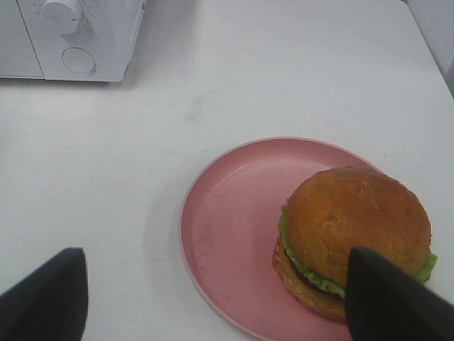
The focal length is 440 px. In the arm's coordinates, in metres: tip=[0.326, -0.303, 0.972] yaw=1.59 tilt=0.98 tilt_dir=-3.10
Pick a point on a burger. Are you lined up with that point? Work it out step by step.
Burger: pixel (351, 221)
Spot straight below the gripper: below the picture
Error right in the picture ≈ 0.089 m
Error up in the picture ≈ 0.096 m
Picture right, in the arm's axes = (cos(yaw), sin(yaw)) = (cos(1.59), sin(1.59)) = (-0.019, 1.000)
Picture up, in the arm's axes = (-sin(yaw), cos(yaw)) = (-1.000, -0.019)
Move = error right × picture right + error up × picture up = 0.089 × (-0.019, 1.000) + 0.096 × (-1.000, -0.019) = (-0.098, 0.087) m
Goal = tip + move = (0.326, -0.303) + (-0.098, 0.087) = (0.228, -0.216) m
Distance to move = √((-0.098)² + 0.087²) = 0.131 m
Lined up (within 0.02 m)? 0.131 ≥ 0.02, so no
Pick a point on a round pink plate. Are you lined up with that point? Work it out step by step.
Round pink plate: pixel (227, 226)
Spot straight below the gripper: below the picture
Error right in the picture ≈ 0.005 m
Error up in the picture ≈ 0.145 m
Picture right, in the arm's axes = (cos(yaw), sin(yaw)) = (cos(1.59), sin(1.59)) = (-0.019, 1.000)
Picture up, in the arm's axes = (-sin(yaw), cos(yaw)) = (-1.000, -0.019)
Move = error right × picture right + error up × picture up = 0.005 × (-0.019, 1.000) + 0.145 × (-1.000, -0.019) = (-0.145, 0.002) m
Goal = tip + move = (0.326, -0.303) + (-0.145, 0.002) = (0.181, -0.301) m
Distance to move = √((-0.145)² + 0.002²) = 0.145 m
Lined up (within 0.02 m)? 0.145 ≥ 0.02, so no
